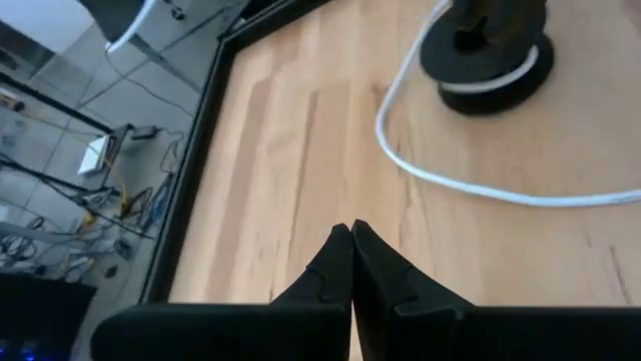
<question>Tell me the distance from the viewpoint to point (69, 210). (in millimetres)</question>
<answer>Maybe 2647 mm.</answer>
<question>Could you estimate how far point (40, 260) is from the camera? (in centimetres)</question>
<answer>Maybe 205.1 cm.</answer>
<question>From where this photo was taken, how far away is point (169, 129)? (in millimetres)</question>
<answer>The depth is 2236 mm.</answer>
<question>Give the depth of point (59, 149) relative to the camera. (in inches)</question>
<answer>Point (59, 149) sits about 123.9 in away.</answer>
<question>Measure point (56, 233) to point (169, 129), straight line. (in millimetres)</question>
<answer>996 mm or so.</answer>
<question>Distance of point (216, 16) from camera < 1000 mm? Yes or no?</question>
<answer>no</answer>
